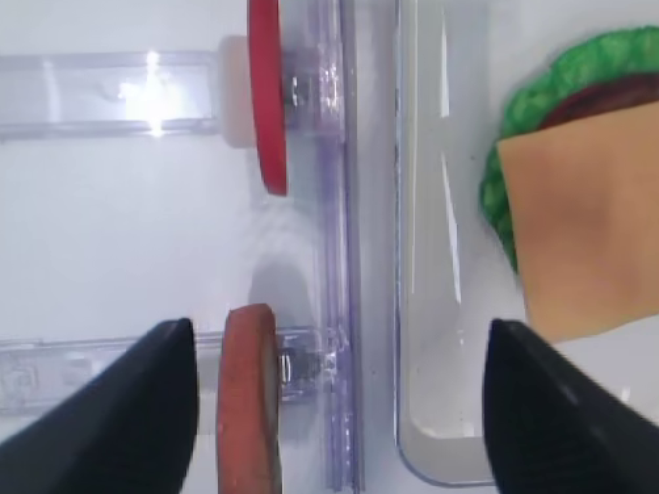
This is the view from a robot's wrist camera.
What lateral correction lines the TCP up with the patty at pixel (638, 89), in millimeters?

The sideways correction needed to align the end effector with the patty at pixel (638, 89) is 115 mm to the right.

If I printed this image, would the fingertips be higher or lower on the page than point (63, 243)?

The fingertips are lower in the image.

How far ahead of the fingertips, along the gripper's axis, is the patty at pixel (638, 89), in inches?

Along where the gripper points, the separation between its tips and the patty at pixel (638, 89) is 5.6 in.

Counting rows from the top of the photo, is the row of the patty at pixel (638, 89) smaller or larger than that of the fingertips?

The row number is smaller for the patty at pixel (638, 89).

